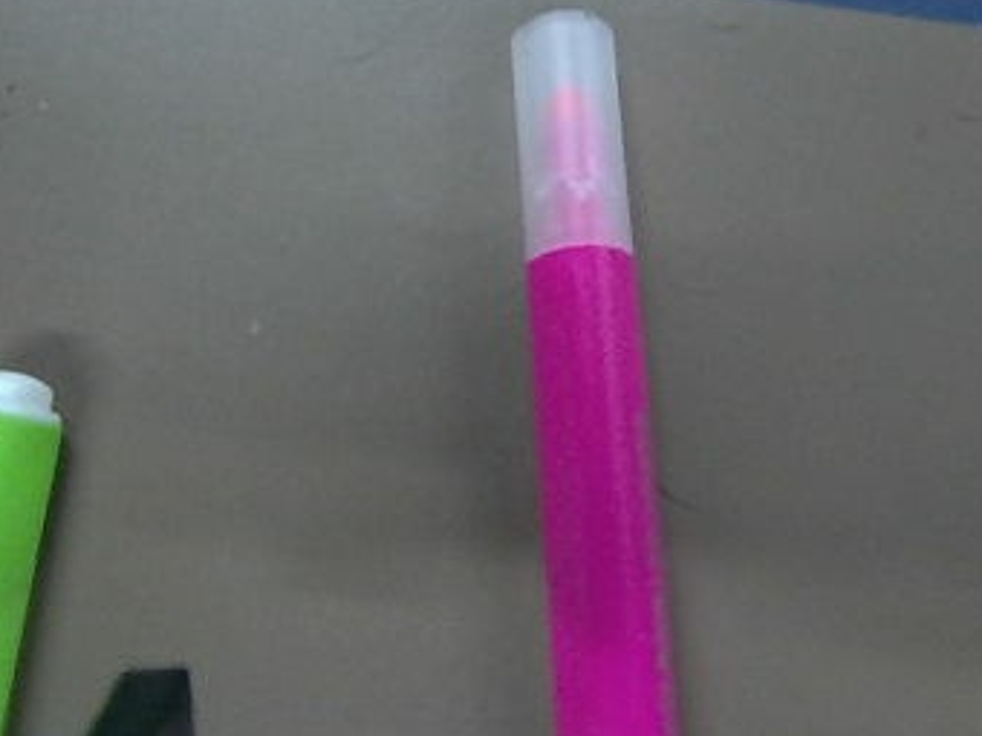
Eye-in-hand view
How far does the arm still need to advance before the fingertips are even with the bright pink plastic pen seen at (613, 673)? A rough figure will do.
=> Around 1 cm forward.
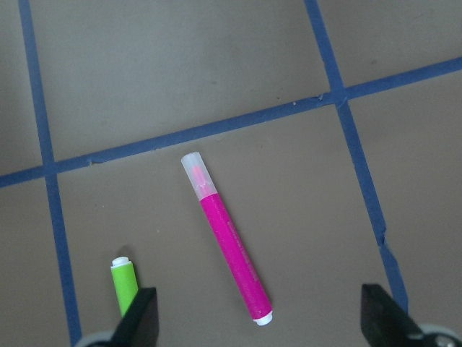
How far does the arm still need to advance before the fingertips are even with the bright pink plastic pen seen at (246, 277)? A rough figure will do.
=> Around 8 cm forward.
